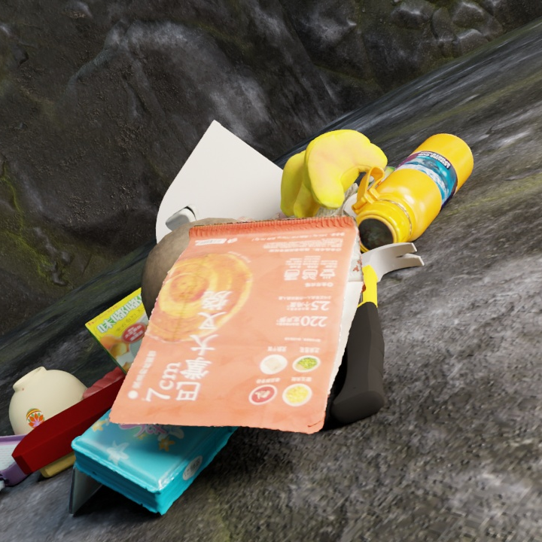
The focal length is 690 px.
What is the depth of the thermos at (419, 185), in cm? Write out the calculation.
Opposite edges: (358, 225), (473, 159)
True span across the line of sight ~ 16.2 cm
Span in pixels = sqrt((473 - 358)**2 + (225 - 159)**2) = 133 px
Distance = focal length * true span / span in pixels = 690 * 16.2 / 133 = 84.0 cm
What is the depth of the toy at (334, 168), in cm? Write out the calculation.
Opposite edges: (281, 212), (368, 138)
True span across the line of sight ~ 15.4 cm
Span in pixels = sqrt((368 - 281)**2 + (212 - 138)**2) = 114 px
Distance = focal length * true span / span in pixels = 690 * 15.4 / 114 = 93.2 cm
